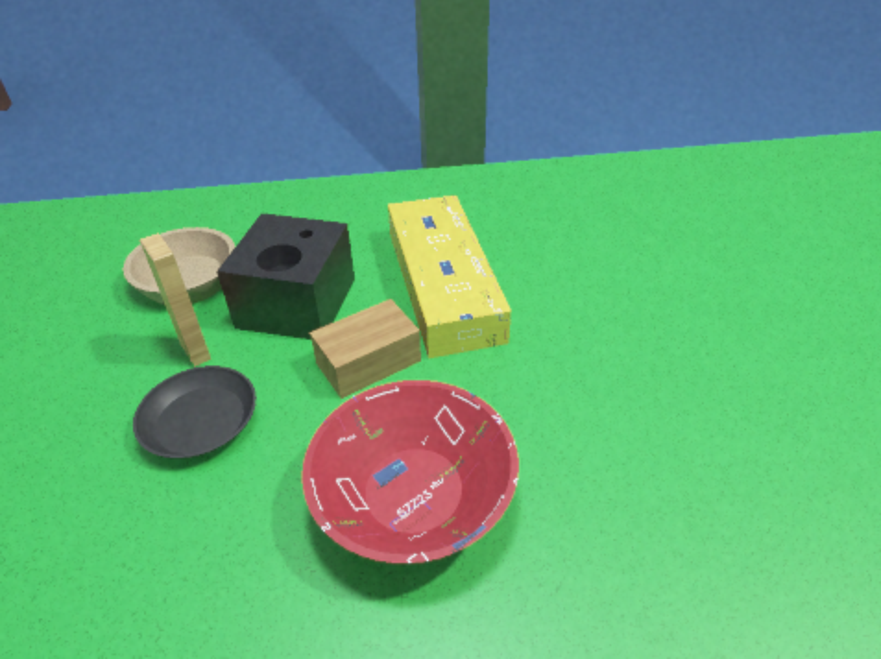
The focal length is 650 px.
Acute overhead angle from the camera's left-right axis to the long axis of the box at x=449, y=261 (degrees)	77°
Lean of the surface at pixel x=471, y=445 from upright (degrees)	45°
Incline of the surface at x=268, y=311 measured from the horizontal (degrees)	90°
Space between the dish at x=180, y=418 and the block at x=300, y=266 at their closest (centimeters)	5 cm
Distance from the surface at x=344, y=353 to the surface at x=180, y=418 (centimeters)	11 cm
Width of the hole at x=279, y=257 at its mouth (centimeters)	3 cm
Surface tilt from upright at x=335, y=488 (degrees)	44°
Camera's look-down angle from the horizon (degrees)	44°
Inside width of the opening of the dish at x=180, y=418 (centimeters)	7 cm
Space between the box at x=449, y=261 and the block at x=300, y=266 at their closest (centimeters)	4 cm
